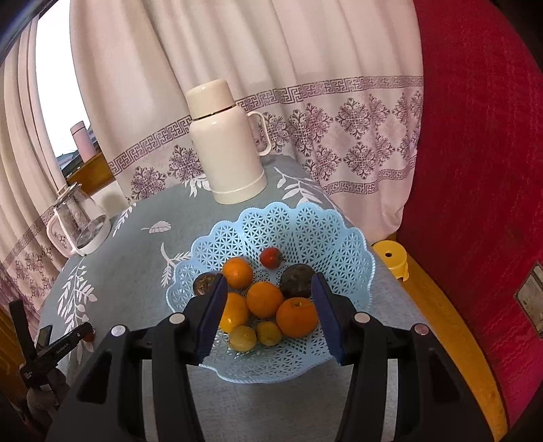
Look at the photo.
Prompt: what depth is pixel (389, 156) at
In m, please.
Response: about 0.735 m

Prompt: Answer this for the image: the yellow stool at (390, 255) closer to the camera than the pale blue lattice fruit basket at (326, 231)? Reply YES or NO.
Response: NO

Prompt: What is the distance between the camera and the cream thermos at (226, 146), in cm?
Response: about 36.1 cm

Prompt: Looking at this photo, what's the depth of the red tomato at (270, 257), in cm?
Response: about 25.3 cm

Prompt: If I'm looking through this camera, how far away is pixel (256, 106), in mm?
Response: about 573 mm

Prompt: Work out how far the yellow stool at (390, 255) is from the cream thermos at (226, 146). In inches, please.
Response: about 36.0 in

